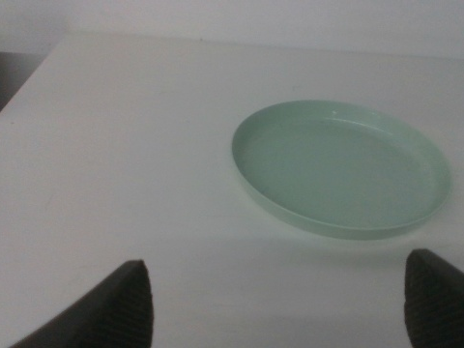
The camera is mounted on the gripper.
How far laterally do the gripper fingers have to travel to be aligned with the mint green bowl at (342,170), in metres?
0.060 to the right
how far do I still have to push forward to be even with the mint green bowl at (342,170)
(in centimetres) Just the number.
25.2
